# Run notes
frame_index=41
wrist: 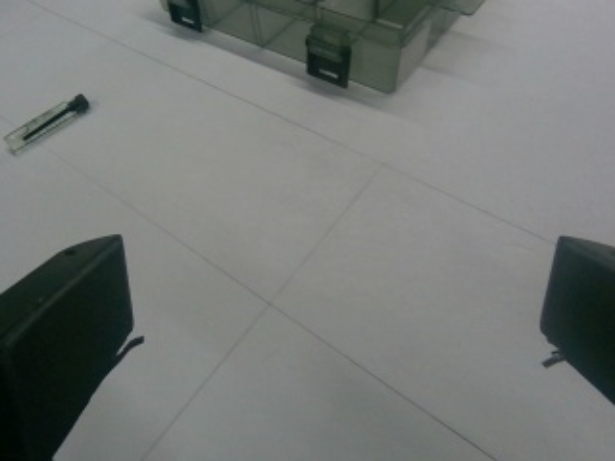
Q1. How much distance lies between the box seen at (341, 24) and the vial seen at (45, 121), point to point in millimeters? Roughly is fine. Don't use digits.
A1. one hundred eighty-three millimetres

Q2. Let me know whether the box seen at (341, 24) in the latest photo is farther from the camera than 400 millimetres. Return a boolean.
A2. false

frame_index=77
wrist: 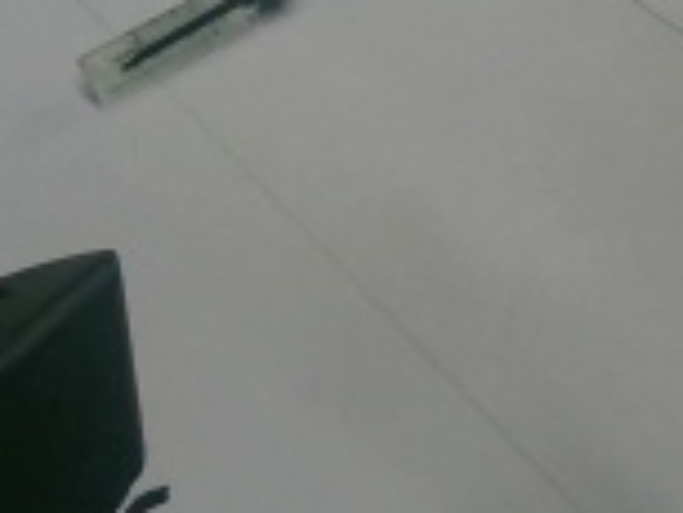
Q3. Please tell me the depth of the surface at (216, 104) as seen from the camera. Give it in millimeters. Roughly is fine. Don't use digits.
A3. two hundred thirty millimetres

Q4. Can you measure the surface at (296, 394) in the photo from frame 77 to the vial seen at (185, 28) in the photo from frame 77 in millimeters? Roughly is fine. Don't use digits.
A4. ninety-seven millimetres

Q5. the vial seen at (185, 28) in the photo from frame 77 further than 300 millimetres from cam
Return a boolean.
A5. false

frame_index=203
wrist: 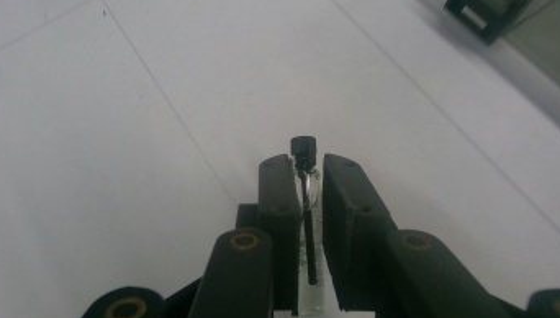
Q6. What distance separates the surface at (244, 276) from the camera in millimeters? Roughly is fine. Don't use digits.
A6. sixty-one millimetres

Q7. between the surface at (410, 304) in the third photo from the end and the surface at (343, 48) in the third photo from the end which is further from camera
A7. the surface at (343, 48) in the third photo from the end

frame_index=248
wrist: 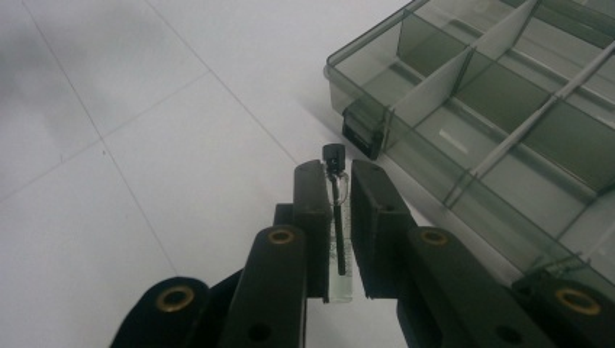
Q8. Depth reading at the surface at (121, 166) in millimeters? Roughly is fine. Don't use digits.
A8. two hundred ten millimetres

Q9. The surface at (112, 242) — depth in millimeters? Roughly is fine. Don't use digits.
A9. one hundred eighty-five millimetres

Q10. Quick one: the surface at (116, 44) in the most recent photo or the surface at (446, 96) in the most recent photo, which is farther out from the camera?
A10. the surface at (116, 44) in the most recent photo

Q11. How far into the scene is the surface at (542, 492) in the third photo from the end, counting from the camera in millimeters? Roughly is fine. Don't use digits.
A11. one hundred sixty-nine millimetres

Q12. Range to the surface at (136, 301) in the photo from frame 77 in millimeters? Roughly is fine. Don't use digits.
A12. two hundred nine millimetres

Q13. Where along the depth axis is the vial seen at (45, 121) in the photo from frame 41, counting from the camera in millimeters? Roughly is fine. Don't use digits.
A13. two hundred forty-six millimetres

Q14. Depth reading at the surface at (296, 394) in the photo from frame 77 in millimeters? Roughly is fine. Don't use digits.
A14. one hundred ninety millimetres

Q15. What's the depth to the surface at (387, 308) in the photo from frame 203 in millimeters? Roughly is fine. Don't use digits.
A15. sixty-eight millimetres

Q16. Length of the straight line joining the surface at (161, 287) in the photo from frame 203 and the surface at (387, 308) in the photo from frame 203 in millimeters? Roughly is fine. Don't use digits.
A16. ninety-four millimetres

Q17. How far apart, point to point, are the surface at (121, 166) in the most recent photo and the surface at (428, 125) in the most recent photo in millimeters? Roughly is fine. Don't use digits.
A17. two hundred two millimetres

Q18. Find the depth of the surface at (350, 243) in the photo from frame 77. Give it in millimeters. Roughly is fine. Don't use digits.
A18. two hundred three millimetres

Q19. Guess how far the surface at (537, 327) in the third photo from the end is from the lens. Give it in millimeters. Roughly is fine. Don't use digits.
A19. one hundred eighty-four millimetres

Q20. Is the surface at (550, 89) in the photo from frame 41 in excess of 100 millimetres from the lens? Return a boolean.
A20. true

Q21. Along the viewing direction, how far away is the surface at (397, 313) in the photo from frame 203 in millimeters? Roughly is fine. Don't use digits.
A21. sixty-three millimetres

